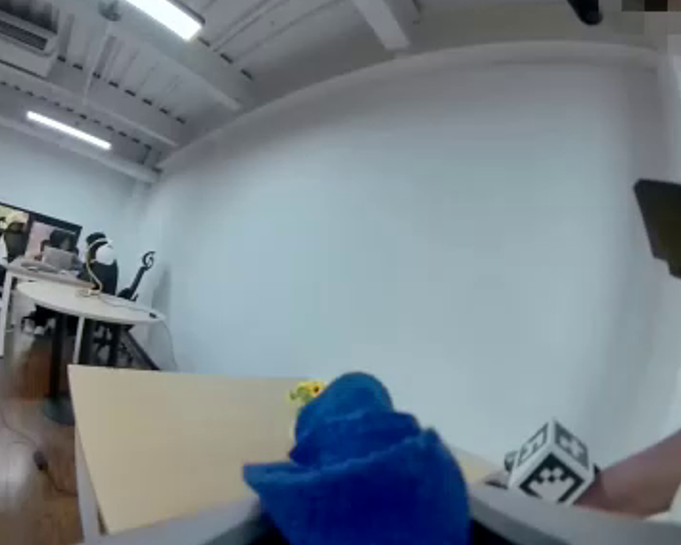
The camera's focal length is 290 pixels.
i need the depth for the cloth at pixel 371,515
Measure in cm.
5.4 centimeters
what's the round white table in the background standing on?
the wooden floor
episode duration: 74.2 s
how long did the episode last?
The episode lasted 74.2 s.
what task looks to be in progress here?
It looks like a blue cloth is being handled with a gripper near a table.
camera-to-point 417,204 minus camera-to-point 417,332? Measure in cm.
17.3 centimeters
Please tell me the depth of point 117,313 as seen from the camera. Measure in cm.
142.6 centimeters
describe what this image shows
A wrist or gripper camera view of a bunched blue cloth in front of a light wood tabletop, with a black-and-white marker cube by someone's arm at right, a plain white wall, and desks with screens in the background.
